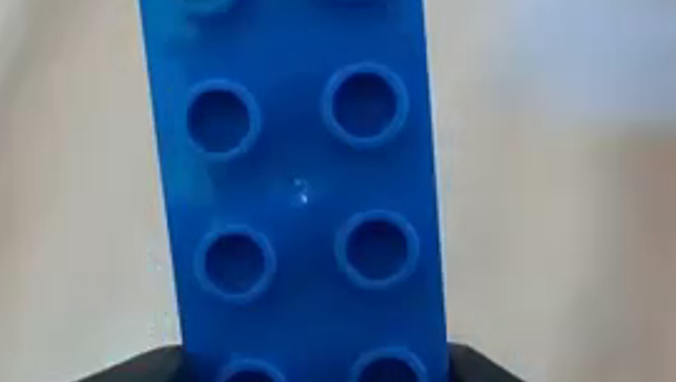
Q1. The surface at <78, 181> is how far from the surface at <367, 255>?
A1. 21 cm.

Q2. Measure how far the surface at <135, 308> and the surface at <56, 101> are from each other.
A2. 9 cm.

Q3. how far is the surface at <280, 215> from the surface at <96, 78> in real life
A3. 22 cm.

Q4. Does the surface at <280, 215> lie farther from the camera than the surface at <545, 320>?
A4. No.

Q5. Is the surface at <135, 308> less than 20 cm out from the lens?
A5. No.

Q6. Need depth of the surface at <78, 181> from the camera.
A6. 28 cm.

Q7. The surface at <367, 255> vs the surface at <96, 78>, which is nearer the lens?
A7. The surface at <367, 255>.

